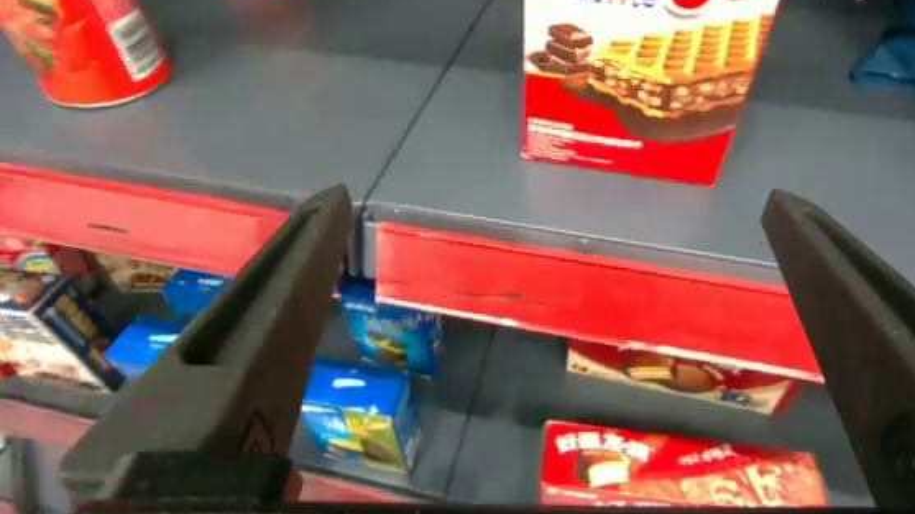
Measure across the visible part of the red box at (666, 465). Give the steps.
Physical size ≈ 26.1 cm
Edge pixels: (542, 461), (819, 471)
Size in pixels = √((819 - 542)² + (471 - 461)²) = 277 px
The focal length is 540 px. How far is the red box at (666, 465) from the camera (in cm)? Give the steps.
Distance from the camera = focal length × physical size / size in pixels = 540 × 26.1 / 277 = 50.9 cm
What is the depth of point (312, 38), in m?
0.401
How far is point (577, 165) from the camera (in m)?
0.305
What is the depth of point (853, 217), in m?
0.270
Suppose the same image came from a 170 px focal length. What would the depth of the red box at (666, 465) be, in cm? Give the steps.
Distance from the camera = focal length × physical size / size in pixels = 170 × 26.1 / 277 = 16.0 cm
